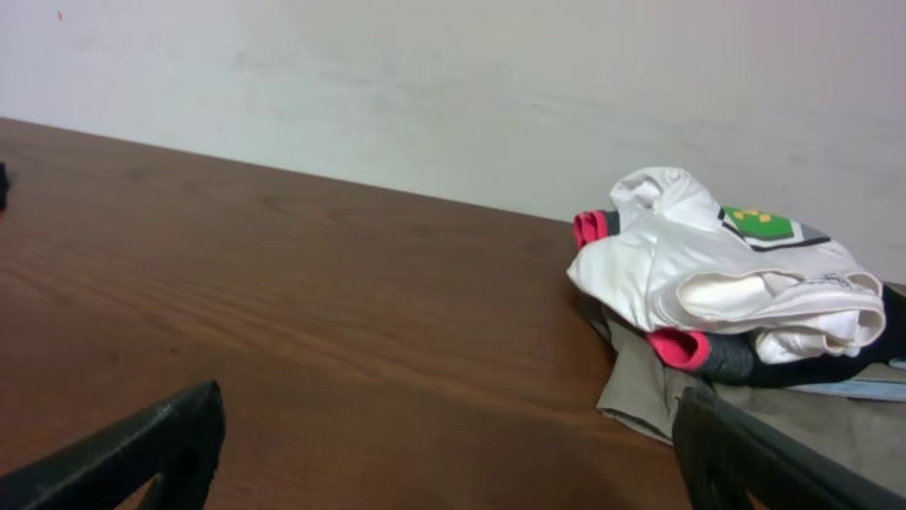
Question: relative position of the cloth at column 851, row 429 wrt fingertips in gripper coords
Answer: 26.2 centimetres right, 15.7 centimetres down, 15.3 centimetres forward

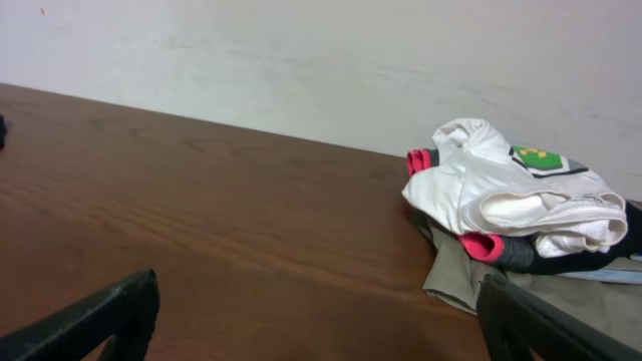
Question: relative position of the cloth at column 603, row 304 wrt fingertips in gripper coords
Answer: 26.2 centimetres right, 15.7 centimetres down, 15.3 centimetres forward

